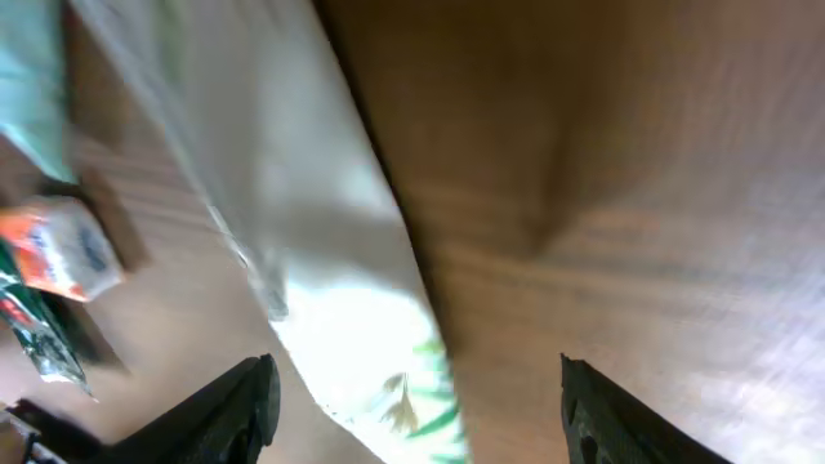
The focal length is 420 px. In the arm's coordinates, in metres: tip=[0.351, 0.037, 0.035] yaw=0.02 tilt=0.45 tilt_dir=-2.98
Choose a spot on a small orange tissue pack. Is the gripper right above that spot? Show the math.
Small orange tissue pack: at (53, 236)
Where the gripper would land: (474, 276)
Error right in the image: about -0.218 m
Error up in the image: about -0.029 m (measured parallel to the ground, though from here the point appears above the landing spot)
Image right, in the arm's axes = (cos(yaw), sin(yaw)) = (cos(0.02), sin(0.02)) = (1.000, 0.020)
Image up, in the arm's axes = (-sin(yaw), cos(yaw)) = (-0.020, 1.000)
Move = error right * image right + error up * image up = -0.218 * (1.000, 0.020) + (-0.029) * (-0.020, 1.000) = (-0.217, -0.033) m
Target = tip + move = (0.351, 0.037) + (-0.217, -0.033) = (0.134, 0.004) m
Distance to move = sqrt((-0.217)^2 + (-0.033)^2) = 0.219 m
Lined up (within 0.02 m)? 0.219 >= 0.02, so no
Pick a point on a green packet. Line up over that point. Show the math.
Green packet: at (27, 315)
Where the gripper would land: (474, 276)
Error right in the image: about -0.344 m
Error up in the image: about -0.132 m
Image right, in the arm's axes = (cos(yaw), sin(yaw)) = (cos(0.02), sin(0.02)) = (1.000, 0.020)
Image up, in the arm's axes = (-sin(yaw), cos(yaw)) = (-0.020, 1.000)
Move = error right * image right + error up * image up = -0.344 * (1.000, 0.020) + (-0.132) * (-0.020, 1.000) = (-0.341, -0.139) m
Target = tip + move = (0.351, 0.037) + (-0.341, -0.139) = (0.010, -0.102) m
Distance to move = sqrt((-0.341)^2 + (-0.139)^2) = 0.368 m
Lined up before moving (within 0.02 m)? 0.368 >= 0.02, so no
